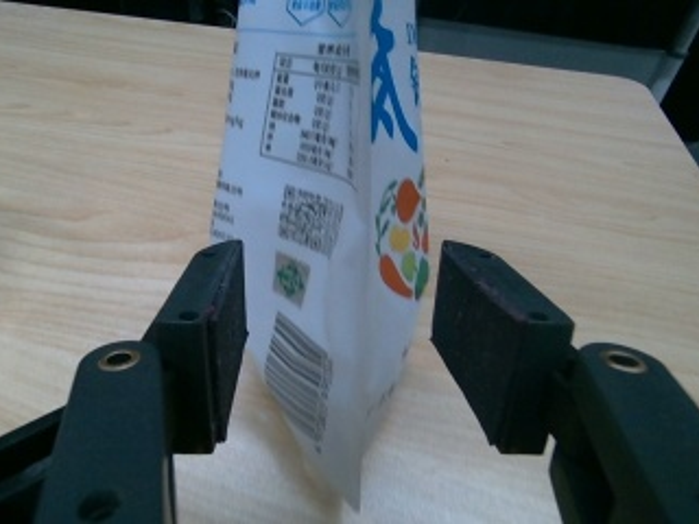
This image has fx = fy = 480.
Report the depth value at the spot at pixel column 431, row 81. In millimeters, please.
407 mm

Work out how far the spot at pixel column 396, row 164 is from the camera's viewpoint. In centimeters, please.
12.8 cm

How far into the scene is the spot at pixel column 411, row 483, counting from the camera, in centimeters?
14.8 cm

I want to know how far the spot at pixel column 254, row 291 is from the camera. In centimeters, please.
13.0 cm

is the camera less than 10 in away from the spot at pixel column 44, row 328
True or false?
True

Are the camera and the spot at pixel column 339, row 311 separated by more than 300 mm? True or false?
False

